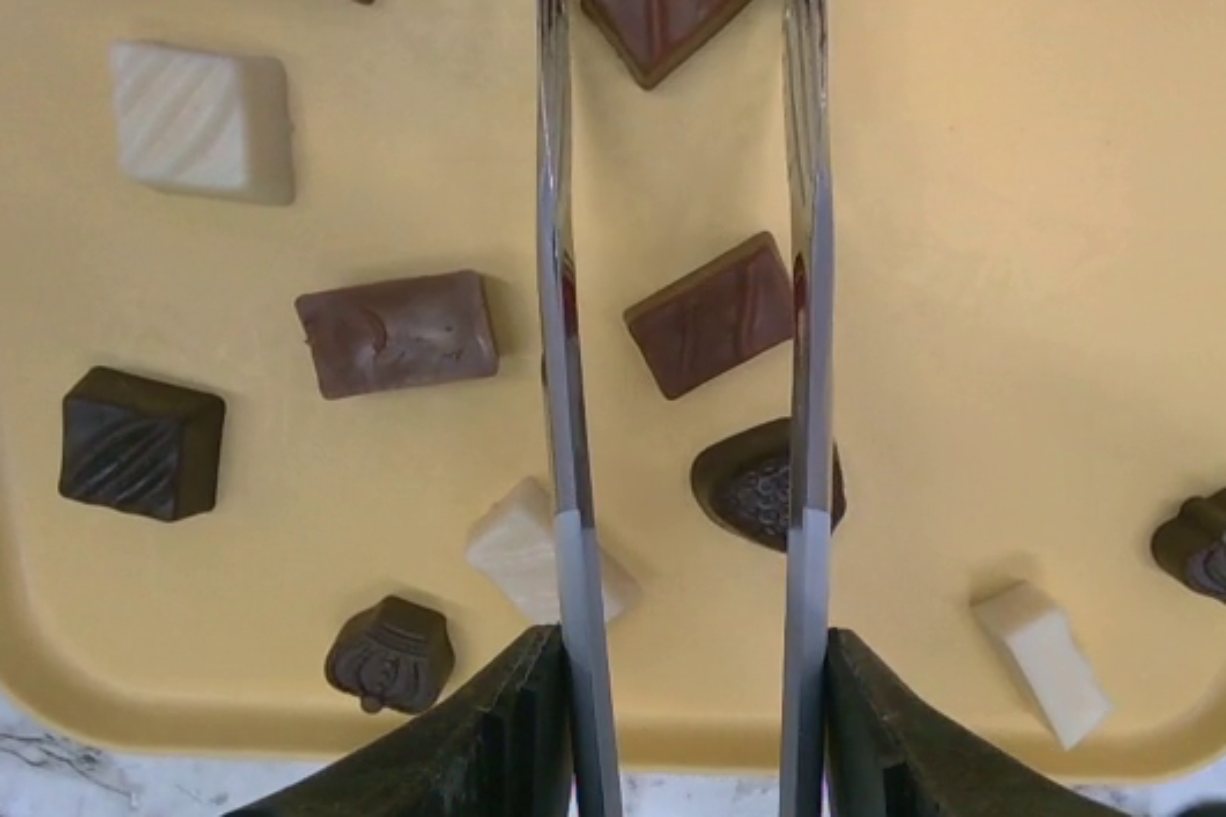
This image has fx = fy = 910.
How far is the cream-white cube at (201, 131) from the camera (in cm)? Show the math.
True span ≈ 2.4 cm
Edges: (193, 192), (212, 54)
Apparent span = √((212 - 193)² + (192 - 54)²) = 139 px
Depth = focal length × true span / apparent span = 910 × 2.4 / 139 = 15.7 cm
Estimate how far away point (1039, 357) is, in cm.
20.3
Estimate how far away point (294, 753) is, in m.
0.213
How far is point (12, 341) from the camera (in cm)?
18.6
